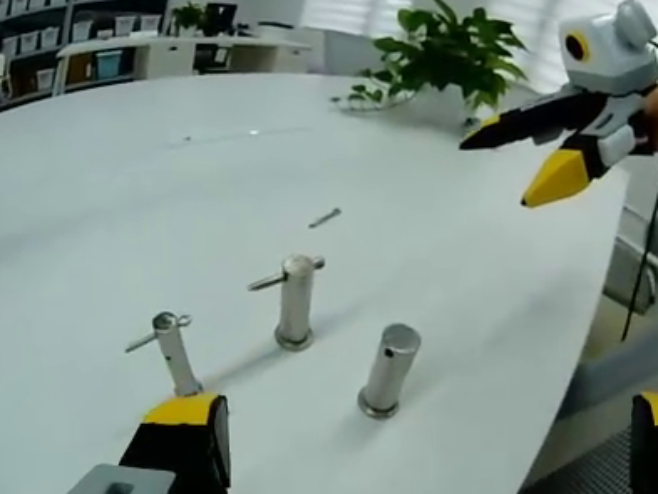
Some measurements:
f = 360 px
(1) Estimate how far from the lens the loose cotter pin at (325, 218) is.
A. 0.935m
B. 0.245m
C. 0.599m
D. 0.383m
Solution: D.
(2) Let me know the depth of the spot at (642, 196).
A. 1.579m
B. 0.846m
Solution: A.
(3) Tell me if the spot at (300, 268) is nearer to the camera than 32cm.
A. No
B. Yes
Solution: B.
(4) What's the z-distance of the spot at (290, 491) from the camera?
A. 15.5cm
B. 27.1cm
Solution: A.
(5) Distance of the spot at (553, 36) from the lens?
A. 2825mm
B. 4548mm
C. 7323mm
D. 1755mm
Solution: D.
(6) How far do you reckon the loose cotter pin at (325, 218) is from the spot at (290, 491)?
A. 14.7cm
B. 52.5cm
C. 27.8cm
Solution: C.
